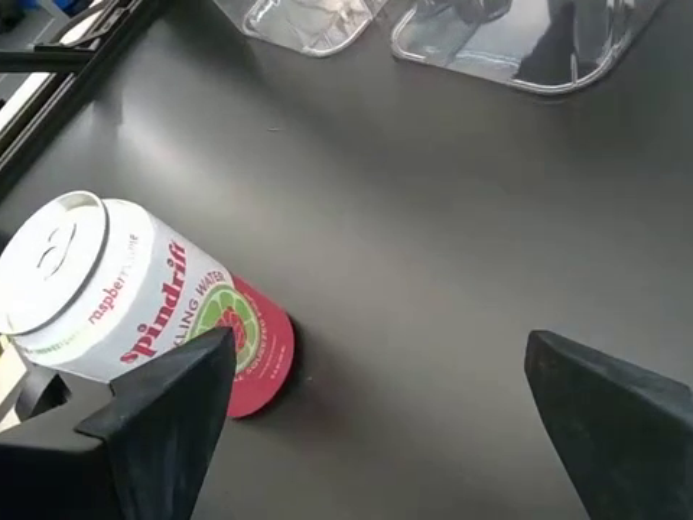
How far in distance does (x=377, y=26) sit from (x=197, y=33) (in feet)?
0.699

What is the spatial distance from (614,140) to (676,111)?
28 millimetres

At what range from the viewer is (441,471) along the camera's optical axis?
19.3 centimetres

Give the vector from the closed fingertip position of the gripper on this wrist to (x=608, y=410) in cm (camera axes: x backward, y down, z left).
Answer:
(2.9, 0.6, -3.6)

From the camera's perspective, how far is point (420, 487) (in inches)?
7.64

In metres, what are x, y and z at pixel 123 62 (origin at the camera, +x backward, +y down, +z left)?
(-0.505, -0.215, 0.243)

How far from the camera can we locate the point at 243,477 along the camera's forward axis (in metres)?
0.230

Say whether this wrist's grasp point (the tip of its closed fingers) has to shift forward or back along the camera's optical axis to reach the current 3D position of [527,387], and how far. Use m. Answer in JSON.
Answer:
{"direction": "forward", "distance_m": 0.084}

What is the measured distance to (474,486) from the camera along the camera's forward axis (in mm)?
186

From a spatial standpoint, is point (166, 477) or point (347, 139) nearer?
point (166, 477)

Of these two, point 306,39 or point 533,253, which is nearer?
point 533,253

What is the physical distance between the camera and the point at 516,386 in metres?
0.195

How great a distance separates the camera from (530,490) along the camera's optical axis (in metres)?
0.178

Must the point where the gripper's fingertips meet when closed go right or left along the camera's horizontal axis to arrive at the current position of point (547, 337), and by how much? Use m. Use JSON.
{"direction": "right", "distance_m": 0.035}

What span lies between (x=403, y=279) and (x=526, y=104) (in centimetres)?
11.6

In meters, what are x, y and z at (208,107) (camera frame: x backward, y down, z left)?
(-0.390, -0.127, 0.115)

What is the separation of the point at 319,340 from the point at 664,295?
155 millimetres

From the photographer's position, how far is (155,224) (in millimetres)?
171

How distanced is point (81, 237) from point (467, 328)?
0.161 metres

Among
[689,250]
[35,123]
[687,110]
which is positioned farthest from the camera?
[35,123]

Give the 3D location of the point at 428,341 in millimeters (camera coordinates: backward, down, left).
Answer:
(-220, 38, -38)

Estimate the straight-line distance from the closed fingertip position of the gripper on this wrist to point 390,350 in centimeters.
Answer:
12.0

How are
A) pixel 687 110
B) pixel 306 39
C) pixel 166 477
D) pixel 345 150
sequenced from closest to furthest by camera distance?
pixel 166 477, pixel 687 110, pixel 345 150, pixel 306 39

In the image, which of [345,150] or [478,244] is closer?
[478,244]

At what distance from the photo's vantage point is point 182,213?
34.2 centimetres

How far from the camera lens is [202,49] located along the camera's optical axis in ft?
1.440

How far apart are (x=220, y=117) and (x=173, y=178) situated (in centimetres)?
6.1
